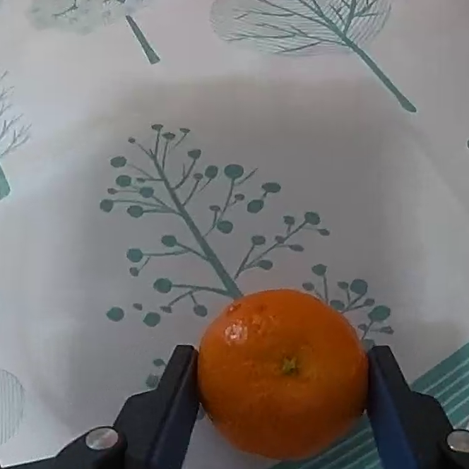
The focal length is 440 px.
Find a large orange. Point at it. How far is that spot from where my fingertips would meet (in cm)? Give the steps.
Where the fingertips would meet: pixel (274, 361), depth ~ 13.1 cm
Large orange: pixel (284, 367), depth ~ 9.9 cm
Forward = object depth - fingertip depth = 9.9 - 13.1 = -3.2 cm
Right of the fingertips ~ 0.2 cm
Down from the fingertips ~ -0.7 cm
Total distance = sqrt(forward**2 + right**2 + down**2) = sqrt((-3.2)**2 + 0.2**2 + (-0.7)**2) = 3.3 cm
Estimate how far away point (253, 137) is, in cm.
16.2
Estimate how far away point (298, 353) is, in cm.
10.1
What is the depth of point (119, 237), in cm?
14.5
